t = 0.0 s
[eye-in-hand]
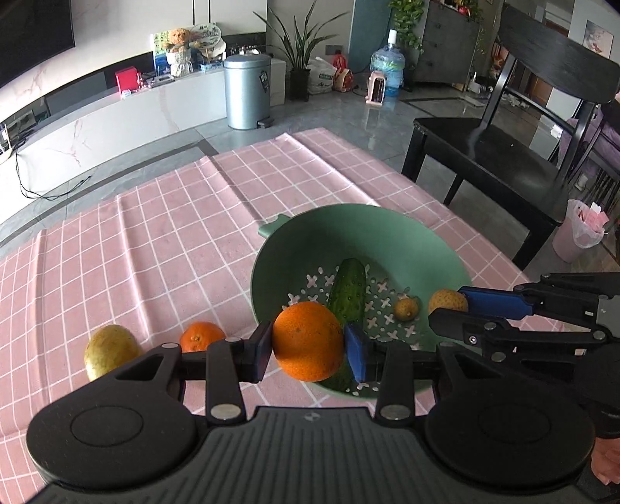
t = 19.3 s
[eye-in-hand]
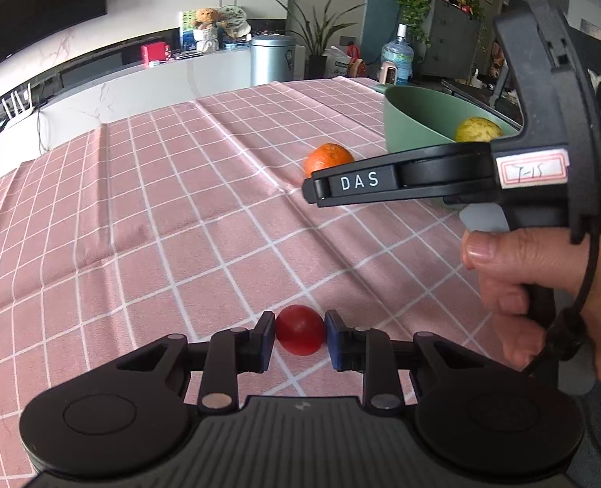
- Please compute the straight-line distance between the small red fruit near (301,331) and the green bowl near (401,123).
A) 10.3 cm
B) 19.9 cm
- B
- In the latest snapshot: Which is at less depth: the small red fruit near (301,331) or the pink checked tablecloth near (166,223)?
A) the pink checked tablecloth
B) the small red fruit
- B
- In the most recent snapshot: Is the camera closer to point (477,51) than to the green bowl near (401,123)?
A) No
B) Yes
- A
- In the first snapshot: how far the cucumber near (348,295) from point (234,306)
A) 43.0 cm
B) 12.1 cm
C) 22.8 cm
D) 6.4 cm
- B
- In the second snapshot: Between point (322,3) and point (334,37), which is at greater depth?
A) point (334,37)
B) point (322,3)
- A
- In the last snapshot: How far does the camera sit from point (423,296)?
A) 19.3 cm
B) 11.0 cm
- A
